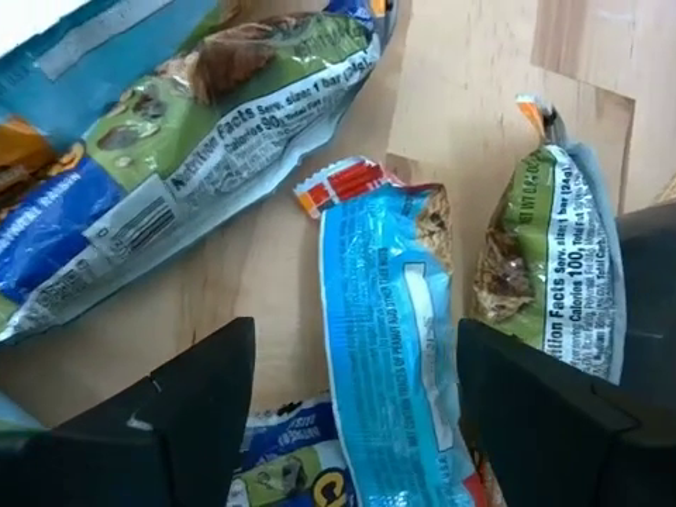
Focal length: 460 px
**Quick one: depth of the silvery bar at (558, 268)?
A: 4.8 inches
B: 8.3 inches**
A

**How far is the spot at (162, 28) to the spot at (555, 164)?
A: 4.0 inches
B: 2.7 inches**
A

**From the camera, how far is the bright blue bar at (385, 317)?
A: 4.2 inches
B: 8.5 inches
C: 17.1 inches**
A

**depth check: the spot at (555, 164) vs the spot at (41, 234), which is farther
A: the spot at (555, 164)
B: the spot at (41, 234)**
A

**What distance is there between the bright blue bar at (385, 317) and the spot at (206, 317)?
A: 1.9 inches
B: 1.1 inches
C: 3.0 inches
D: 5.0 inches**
A

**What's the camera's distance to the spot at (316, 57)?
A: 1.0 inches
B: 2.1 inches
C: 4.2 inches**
C

